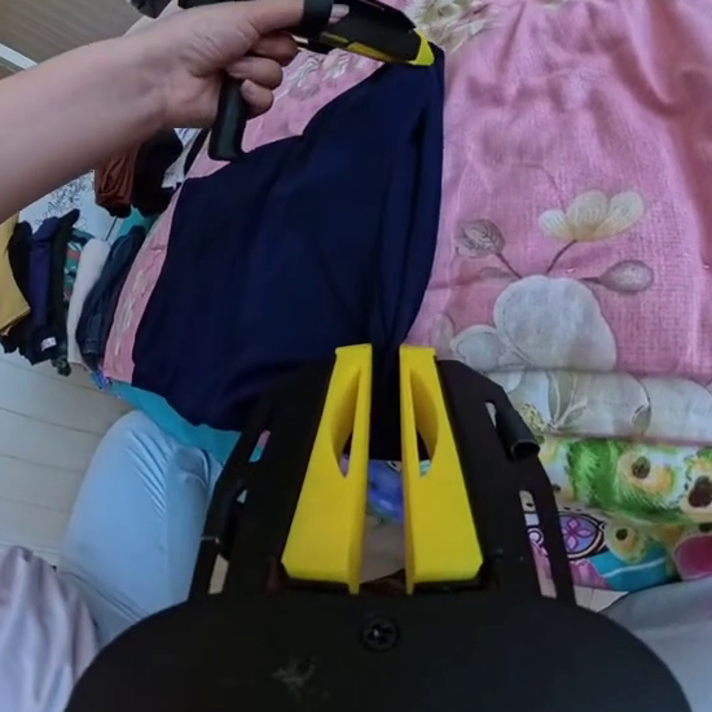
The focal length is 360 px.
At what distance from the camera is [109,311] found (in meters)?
0.654

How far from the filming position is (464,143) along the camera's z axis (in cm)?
16.1

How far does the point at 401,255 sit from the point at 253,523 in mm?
127

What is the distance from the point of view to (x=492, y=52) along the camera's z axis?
16.0 cm

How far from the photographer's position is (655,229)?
0.091 m

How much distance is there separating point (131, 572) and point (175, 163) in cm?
67.8

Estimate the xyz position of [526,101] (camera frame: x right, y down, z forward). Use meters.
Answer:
(0.082, -0.125, 0.140)

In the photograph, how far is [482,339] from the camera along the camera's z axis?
0.431 ft

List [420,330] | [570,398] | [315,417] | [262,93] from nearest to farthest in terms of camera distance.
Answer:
1. [315,417]
2. [570,398]
3. [420,330]
4. [262,93]

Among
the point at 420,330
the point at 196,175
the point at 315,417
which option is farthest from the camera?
the point at 196,175

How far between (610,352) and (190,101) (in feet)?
0.802

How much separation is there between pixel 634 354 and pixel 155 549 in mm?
415

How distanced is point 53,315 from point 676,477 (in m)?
0.870

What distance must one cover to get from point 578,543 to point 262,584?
0.493ft

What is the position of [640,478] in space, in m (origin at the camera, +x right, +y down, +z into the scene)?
(0.094, 0.042, 0.095)

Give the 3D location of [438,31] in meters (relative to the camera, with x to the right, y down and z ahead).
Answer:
(0.066, -0.276, 0.230)

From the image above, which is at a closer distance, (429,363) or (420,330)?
(429,363)

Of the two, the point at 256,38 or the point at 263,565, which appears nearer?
the point at 263,565

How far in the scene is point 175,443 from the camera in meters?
0.450

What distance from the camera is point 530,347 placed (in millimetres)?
119

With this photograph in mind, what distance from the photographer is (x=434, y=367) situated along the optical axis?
4.14 inches

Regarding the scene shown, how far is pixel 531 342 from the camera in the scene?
11.9 cm
